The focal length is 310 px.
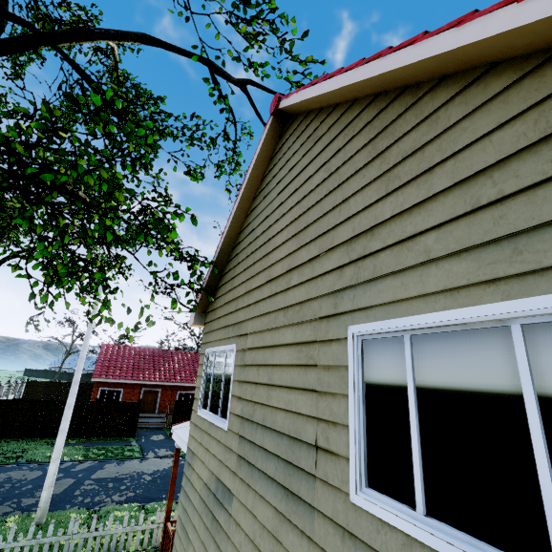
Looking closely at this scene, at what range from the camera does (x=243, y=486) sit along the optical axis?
4.21 metres

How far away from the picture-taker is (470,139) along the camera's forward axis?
7.07ft

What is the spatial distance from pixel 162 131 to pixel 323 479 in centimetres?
1023

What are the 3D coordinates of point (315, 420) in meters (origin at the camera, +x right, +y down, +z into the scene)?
(0.40, 1.45, 3.11)

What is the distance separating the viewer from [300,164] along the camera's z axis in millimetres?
4584

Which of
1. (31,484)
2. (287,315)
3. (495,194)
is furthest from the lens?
(31,484)

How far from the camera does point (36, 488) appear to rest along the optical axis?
13.1 meters

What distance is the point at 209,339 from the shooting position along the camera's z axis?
7.08 m

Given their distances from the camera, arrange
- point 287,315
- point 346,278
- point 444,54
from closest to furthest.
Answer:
point 444,54 → point 346,278 → point 287,315

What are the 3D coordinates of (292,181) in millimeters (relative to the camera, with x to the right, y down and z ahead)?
(257, -1470, 4720)

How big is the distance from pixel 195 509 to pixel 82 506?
9.72 m

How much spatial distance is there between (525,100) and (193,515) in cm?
735

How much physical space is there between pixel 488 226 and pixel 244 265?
440 cm

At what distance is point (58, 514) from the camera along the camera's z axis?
10.9 m

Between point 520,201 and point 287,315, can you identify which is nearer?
point 520,201

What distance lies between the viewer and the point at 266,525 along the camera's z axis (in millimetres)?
3496

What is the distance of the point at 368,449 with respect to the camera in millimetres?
2524

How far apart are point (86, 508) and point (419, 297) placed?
15.0m

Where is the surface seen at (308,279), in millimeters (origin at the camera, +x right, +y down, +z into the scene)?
(400, 34, 3742)

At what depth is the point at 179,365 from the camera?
33477 mm

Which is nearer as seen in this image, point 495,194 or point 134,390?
point 495,194

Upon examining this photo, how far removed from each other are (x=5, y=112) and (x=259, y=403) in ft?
19.1

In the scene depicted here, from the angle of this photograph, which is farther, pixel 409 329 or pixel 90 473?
pixel 90 473
